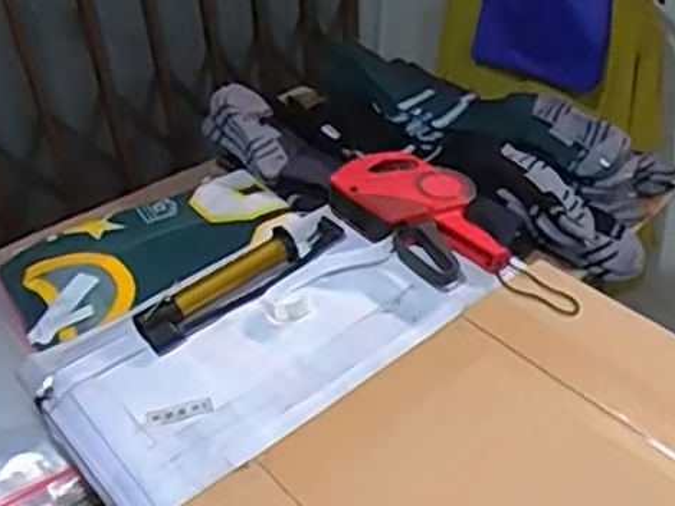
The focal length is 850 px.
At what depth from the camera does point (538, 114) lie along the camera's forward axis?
4.015ft

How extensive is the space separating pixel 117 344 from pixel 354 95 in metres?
0.69

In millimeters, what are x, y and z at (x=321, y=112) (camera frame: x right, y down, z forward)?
(-26, -231, 1404)

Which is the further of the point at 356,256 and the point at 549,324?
the point at 356,256

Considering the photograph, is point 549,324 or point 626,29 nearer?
point 549,324

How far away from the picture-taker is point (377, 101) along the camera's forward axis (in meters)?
1.36

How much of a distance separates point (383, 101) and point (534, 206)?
40.0 centimetres

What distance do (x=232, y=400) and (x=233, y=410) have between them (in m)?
0.01

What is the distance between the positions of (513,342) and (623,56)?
0.95 metres

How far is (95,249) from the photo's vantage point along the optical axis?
1114mm

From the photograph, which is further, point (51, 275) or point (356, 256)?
point (51, 275)

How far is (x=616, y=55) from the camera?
1.59 meters

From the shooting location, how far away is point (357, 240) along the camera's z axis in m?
0.97

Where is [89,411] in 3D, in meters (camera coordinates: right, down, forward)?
(-0.233, 0.150, 0.813)

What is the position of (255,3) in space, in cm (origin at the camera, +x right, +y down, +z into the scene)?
(-22.6, -69.0, 236.6)

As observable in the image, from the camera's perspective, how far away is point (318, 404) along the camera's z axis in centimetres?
79.5

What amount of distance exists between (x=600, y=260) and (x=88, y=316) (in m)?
0.64

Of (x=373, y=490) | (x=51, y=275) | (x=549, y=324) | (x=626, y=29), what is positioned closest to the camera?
(x=373, y=490)

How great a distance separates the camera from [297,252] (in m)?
0.94

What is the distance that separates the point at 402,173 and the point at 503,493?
0.44 meters

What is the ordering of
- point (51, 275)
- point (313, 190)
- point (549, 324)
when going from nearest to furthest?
1. point (549, 324)
2. point (51, 275)
3. point (313, 190)

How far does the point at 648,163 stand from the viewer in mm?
1222

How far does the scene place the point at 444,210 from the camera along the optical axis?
3.170 feet
